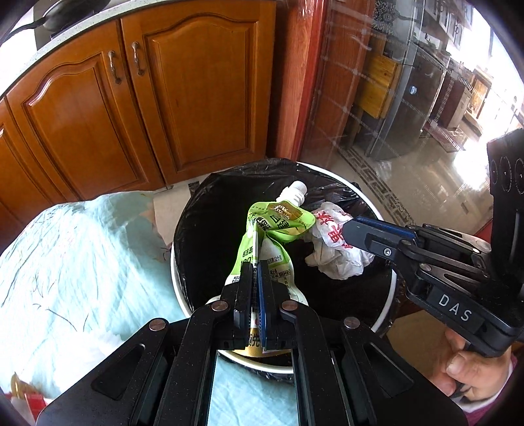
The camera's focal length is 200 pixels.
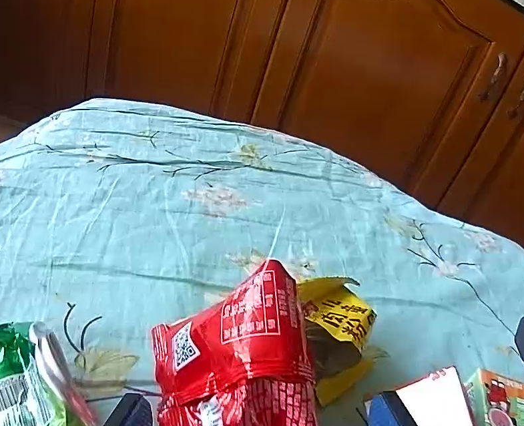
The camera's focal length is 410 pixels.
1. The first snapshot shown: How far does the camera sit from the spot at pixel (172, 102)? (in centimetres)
The spot at pixel (172, 102) sits about 52.7 cm away.
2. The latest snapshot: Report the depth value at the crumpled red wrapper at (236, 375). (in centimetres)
Close to 13.4 cm.
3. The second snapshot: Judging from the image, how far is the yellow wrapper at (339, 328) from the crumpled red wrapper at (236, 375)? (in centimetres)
About 5.5 cm apart.
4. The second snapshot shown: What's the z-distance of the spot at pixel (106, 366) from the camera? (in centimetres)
Somewhere near 17.0 cm.
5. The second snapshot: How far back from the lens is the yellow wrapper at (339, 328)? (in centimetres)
It's about 16.9 cm away.
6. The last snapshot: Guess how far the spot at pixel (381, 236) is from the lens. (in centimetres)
Approximately 31.6 cm.
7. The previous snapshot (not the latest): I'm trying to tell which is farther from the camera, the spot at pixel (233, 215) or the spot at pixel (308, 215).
It's the spot at pixel (233, 215).
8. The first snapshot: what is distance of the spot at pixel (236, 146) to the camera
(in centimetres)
78.9 cm from the camera.
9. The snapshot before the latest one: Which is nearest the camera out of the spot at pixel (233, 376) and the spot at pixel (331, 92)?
The spot at pixel (233, 376) is nearer.
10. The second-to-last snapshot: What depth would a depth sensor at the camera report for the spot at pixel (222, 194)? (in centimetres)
About 19.3 cm from the camera.
